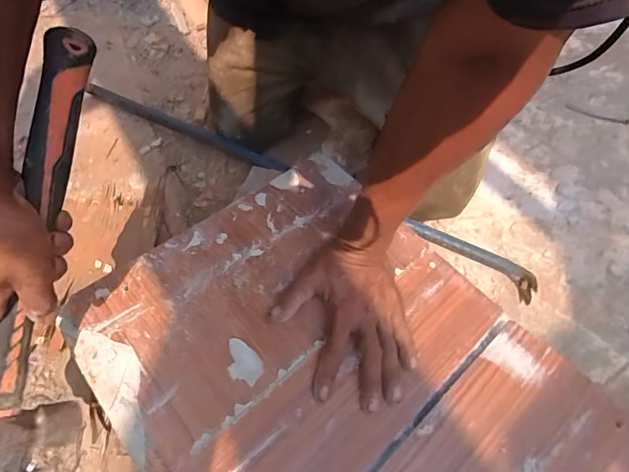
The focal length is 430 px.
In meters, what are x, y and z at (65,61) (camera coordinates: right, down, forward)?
(-0.199, -0.139, 0.312)

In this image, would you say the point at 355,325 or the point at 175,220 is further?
the point at 175,220

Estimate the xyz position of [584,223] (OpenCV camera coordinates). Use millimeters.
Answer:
(372, -21, 651)

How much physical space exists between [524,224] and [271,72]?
41.3 cm

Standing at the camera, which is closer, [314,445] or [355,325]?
[314,445]

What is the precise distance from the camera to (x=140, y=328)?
0.433 meters

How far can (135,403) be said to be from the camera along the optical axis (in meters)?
0.399

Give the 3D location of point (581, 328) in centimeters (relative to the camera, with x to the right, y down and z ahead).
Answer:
(31.8, 10.9, 57.6)

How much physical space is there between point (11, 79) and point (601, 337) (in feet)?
2.192

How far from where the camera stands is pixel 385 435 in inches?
17.04

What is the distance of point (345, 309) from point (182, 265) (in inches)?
7.31

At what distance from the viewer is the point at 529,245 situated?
24.84 inches

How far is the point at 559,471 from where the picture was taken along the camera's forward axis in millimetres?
442

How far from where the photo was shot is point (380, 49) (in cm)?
48.4

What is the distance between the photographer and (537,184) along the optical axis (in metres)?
0.684

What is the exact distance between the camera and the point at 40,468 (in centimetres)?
44.7

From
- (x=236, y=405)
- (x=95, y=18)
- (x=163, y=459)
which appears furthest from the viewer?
(x=95, y=18)

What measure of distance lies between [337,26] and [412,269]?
0.985 ft

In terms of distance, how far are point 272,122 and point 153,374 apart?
0.392m

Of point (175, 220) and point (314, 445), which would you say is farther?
point (175, 220)

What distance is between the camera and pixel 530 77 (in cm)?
28.6

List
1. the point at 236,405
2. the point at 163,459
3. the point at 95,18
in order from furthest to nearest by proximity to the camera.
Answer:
the point at 95,18 > the point at 236,405 > the point at 163,459

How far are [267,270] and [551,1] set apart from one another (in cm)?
36.1
